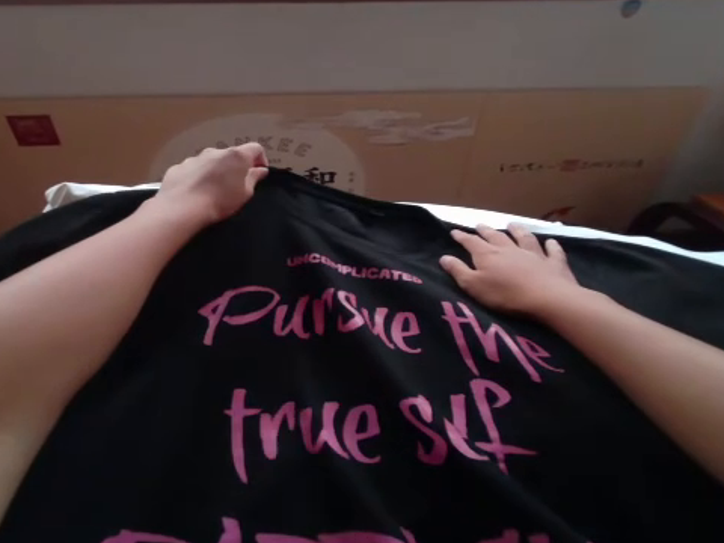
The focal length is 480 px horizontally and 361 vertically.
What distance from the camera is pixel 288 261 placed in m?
0.42

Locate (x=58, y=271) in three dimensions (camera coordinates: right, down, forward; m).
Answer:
(-0.161, 0.000, 0.236)

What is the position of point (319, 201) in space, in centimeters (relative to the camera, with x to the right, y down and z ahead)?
(-4.6, -9.7, 48.7)

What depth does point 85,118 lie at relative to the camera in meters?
1.03

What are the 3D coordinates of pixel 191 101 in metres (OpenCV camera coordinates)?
(-0.411, -0.545, 1.052)

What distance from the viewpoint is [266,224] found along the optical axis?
0.45 metres

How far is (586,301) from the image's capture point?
15.35 inches

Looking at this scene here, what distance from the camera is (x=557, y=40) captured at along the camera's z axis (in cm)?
112.1

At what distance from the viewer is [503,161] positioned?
1375 mm

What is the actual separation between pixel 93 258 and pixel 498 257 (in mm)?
344

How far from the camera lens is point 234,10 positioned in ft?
3.16

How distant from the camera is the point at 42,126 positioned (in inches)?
40.37

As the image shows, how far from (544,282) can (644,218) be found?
4.016ft

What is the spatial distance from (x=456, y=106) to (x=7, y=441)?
1269 mm

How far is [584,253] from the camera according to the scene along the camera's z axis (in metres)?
0.52

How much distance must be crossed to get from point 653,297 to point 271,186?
0.37 m
